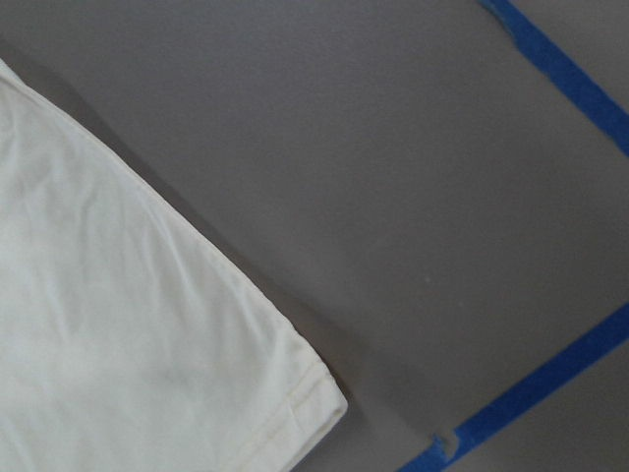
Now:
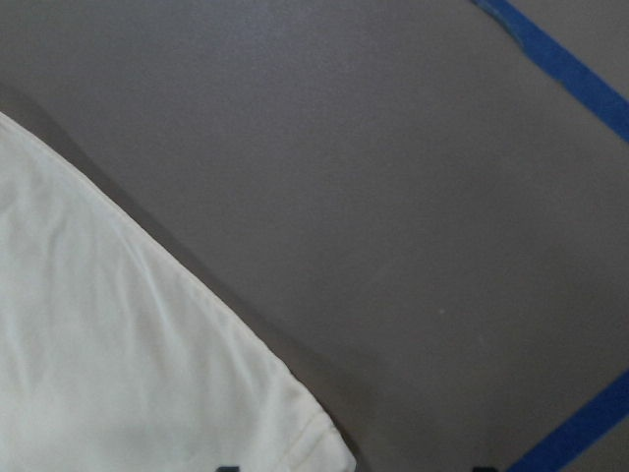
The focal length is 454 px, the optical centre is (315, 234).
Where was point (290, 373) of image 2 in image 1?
[294, 328]
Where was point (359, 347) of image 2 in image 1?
[355, 308]
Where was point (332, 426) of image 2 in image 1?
[328, 373]
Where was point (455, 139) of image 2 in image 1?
[447, 125]
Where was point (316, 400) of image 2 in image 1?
[316, 352]
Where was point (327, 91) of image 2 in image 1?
[333, 78]
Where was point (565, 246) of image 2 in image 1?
[539, 225]
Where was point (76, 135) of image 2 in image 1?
[104, 112]
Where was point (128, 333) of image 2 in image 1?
[153, 292]
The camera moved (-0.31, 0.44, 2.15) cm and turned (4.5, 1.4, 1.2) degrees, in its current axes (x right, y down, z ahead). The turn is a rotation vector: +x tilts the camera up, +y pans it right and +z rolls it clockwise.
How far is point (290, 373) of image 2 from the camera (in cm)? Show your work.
Match in image 1: (294, 328)
Lens distortion: small
Without the rotation = (294, 328) rotated by (-4.5, -1.4, -1.2) degrees = (285, 367)
Parallax in y = 367 - 373 = -6 px, too small to triangulate
Depth ≈ 17.2 cm
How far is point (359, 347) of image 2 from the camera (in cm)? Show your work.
Match in image 1: (355, 308)
Lens distortion: small
Without the rotation = (355, 308) rotated by (-4.5, -1.4, -1.2) degrees = (346, 344)
Parallax in x = 346 - 359 = -13 px
Pixels from centre = 346 - 315 = 31 px
Depth = (focal length × move right - pixels from centre × move ahead) / parallax = (454 × (-0.31) - 31 × 2.15) / (-13) = (-140.74 - 66.65) / (-13) = -207.39 / (-13) = 16.0 cm
